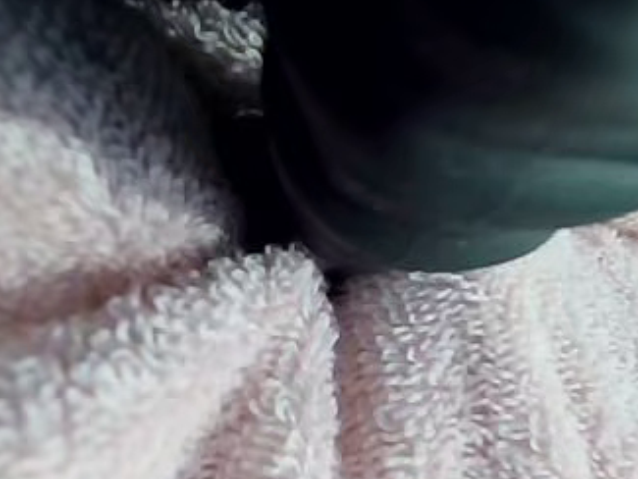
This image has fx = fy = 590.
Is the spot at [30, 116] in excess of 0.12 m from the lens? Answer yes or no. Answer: No
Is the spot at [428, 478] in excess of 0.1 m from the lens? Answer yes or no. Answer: No
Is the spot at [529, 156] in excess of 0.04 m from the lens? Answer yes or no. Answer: Yes
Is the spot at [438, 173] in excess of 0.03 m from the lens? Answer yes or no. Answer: Yes
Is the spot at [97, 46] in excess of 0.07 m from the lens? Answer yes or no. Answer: Yes
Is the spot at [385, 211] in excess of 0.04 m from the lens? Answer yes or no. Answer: Yes
